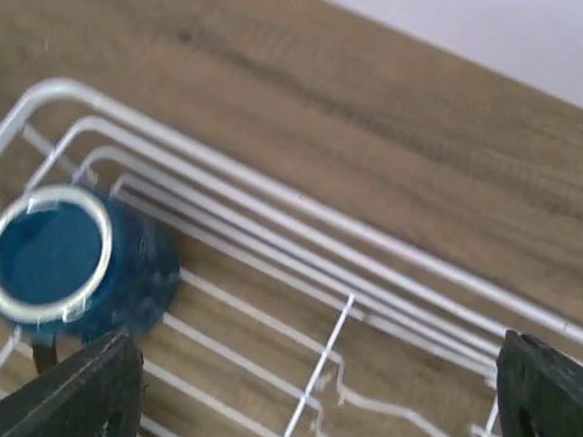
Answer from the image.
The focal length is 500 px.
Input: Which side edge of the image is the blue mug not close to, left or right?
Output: right
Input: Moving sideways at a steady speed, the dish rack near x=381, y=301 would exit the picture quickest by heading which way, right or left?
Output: right
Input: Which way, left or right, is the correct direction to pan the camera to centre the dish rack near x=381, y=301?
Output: right
